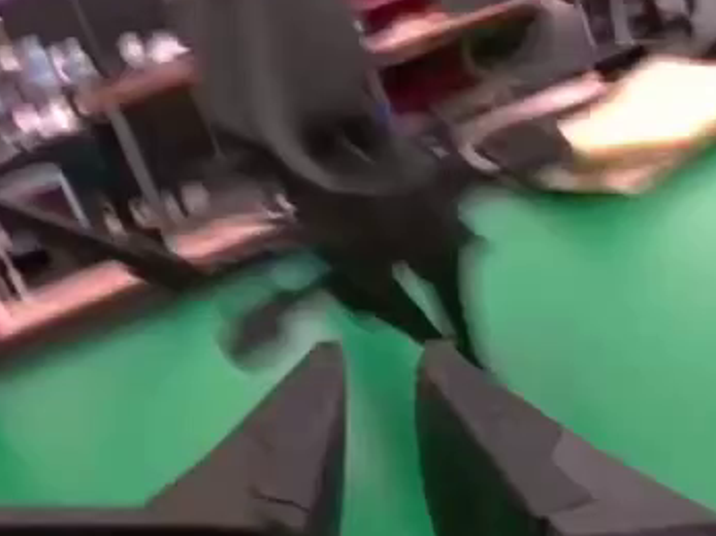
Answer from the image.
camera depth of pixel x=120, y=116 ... 267.7 centimeters.
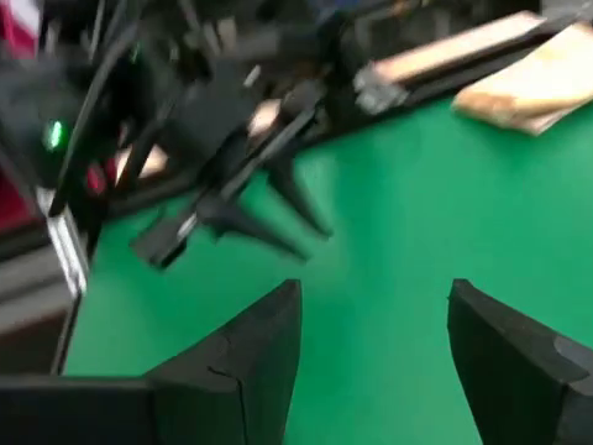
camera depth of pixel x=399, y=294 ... 34.1 centimeters.
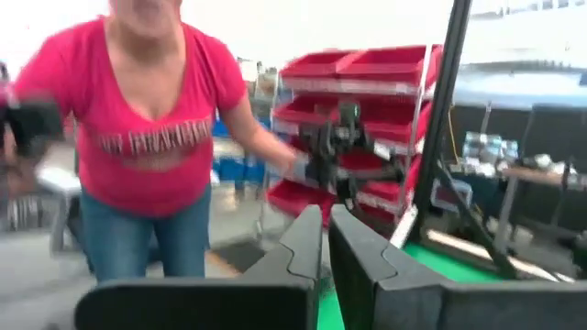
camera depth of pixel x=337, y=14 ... 352.5 centimeters.
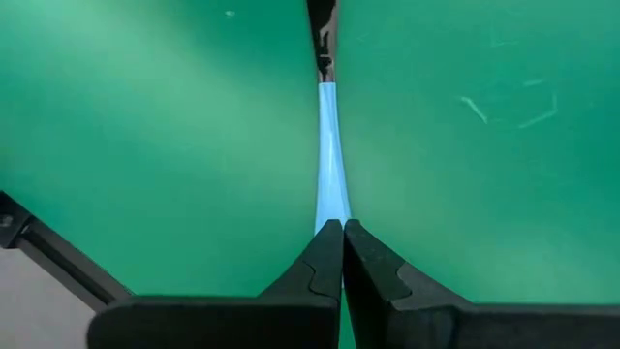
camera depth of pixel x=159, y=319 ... 3.5 centimeters.
